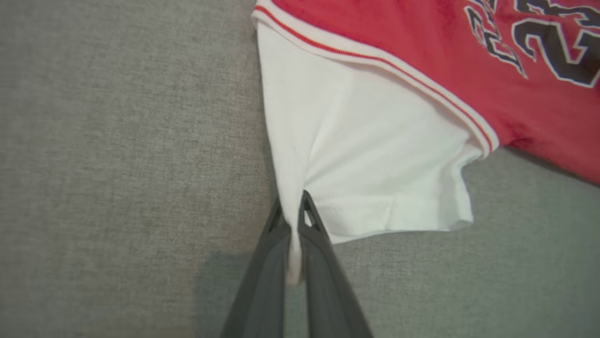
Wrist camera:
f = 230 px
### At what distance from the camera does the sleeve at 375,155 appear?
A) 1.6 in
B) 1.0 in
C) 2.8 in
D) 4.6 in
D)

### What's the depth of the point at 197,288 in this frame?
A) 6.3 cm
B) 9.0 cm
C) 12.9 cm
B)

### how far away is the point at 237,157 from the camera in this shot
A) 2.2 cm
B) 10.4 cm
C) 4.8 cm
B)

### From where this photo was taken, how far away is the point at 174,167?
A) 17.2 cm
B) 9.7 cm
B)

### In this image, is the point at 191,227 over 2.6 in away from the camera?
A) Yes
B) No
A)

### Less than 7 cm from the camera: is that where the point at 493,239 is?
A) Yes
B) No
B)

